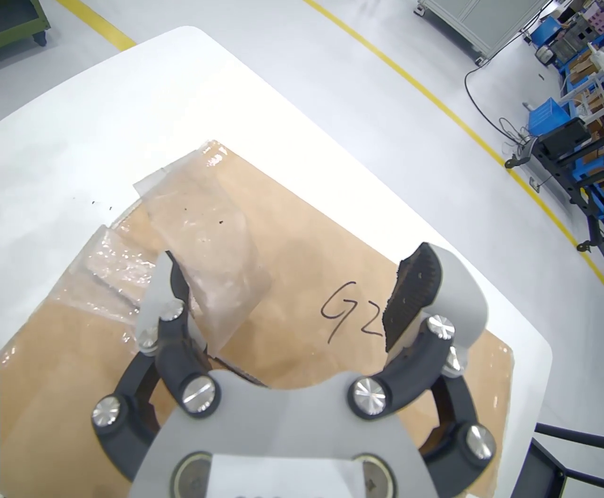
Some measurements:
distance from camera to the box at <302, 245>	159 millimetres
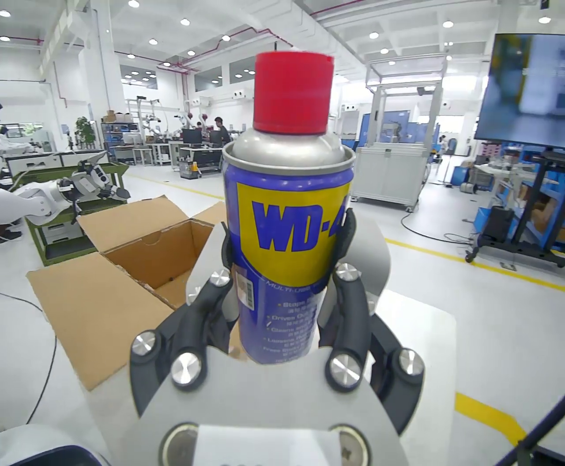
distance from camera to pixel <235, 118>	6160 millimetres
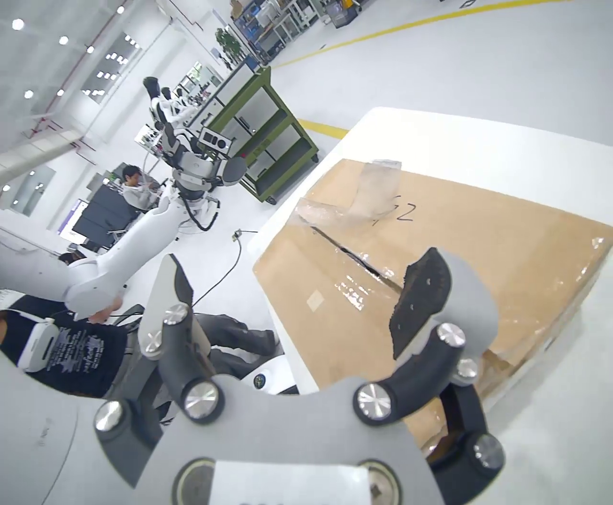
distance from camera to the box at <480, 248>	178 millimetres
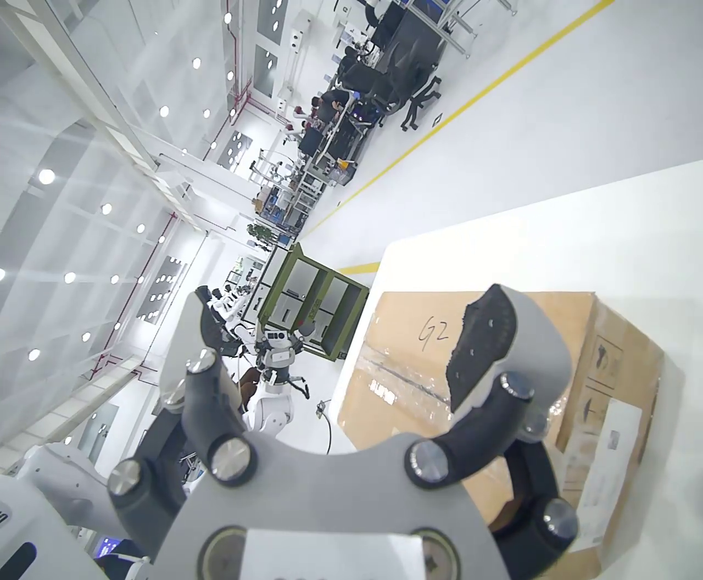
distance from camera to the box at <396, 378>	345 millimetres
